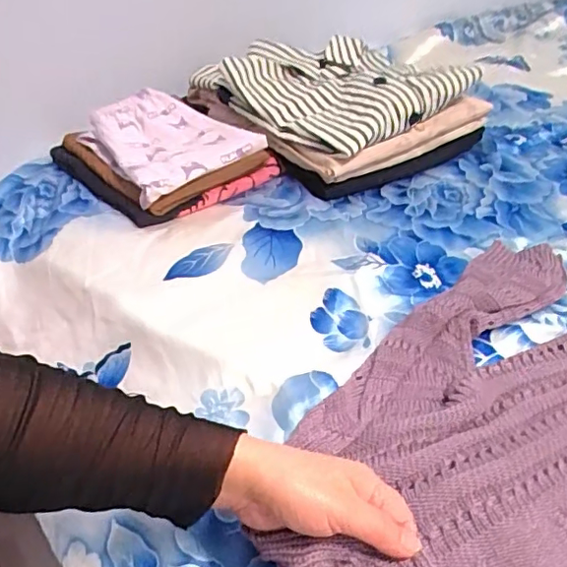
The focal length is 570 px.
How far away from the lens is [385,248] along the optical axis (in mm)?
675

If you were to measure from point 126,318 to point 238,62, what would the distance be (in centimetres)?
49.5

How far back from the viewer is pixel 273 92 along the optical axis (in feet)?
2.92

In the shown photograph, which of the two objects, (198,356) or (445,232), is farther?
(445,232)

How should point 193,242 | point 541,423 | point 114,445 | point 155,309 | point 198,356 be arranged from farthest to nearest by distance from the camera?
point 193,242 > point 155,309 > point 198,356 > point 541,423 > point 114,445

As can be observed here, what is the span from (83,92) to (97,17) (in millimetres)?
210

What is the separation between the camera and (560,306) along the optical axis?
605 millimetres

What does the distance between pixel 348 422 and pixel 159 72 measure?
66.0 centimetres

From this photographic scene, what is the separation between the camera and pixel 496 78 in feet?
4.02

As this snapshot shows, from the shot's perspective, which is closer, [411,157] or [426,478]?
[426,478]

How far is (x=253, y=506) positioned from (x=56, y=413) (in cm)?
14.1

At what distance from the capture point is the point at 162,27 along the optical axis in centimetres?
74.7

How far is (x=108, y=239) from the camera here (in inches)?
26.55

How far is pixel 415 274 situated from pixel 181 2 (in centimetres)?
43.1

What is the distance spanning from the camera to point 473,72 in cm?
85.7

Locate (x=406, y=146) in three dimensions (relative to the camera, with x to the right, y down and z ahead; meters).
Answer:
(0.174, -0.196, 0.816)

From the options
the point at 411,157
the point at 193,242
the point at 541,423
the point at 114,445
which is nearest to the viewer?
the point at 114,445

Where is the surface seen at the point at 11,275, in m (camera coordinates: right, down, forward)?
(-0.338, -0.010, 0.711)

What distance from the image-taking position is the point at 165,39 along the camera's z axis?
790 mm

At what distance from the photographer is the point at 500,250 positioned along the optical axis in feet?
2.25

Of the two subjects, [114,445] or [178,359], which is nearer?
[114,445]

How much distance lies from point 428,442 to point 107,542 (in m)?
0.28

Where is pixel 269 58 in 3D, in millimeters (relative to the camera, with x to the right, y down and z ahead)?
(-23, -360, 918)
